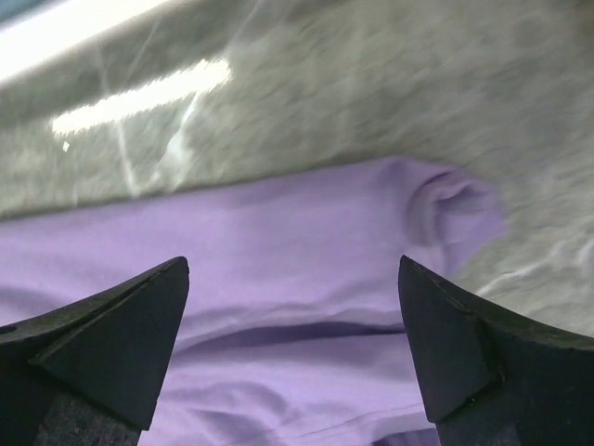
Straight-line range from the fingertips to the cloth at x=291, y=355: 10.0 centimeters.
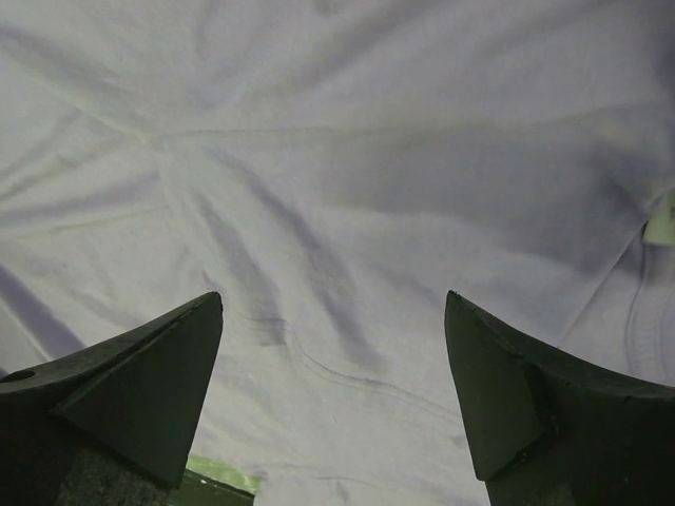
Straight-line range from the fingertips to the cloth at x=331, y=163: 6.7 centimeters.
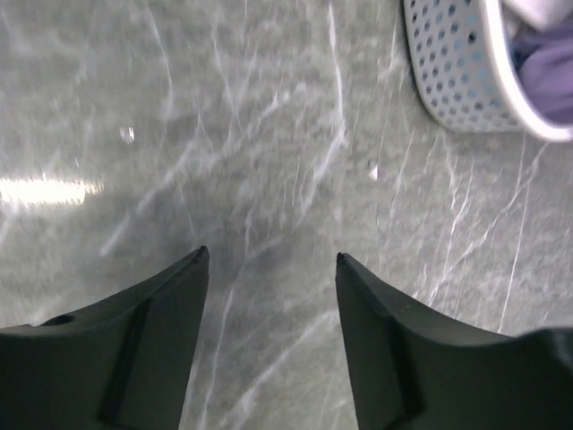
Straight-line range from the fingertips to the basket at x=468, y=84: 19.6 centimeters.
